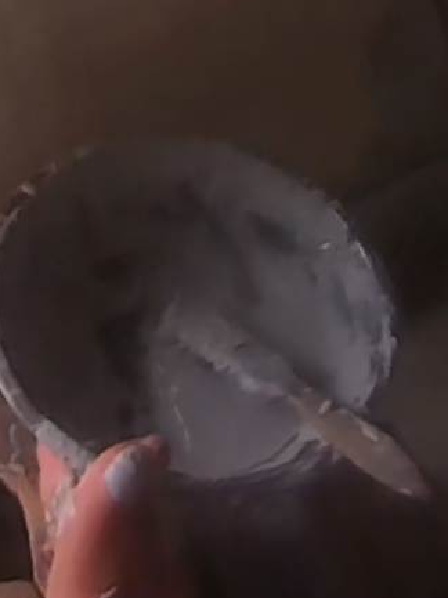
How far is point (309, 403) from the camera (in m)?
0.402
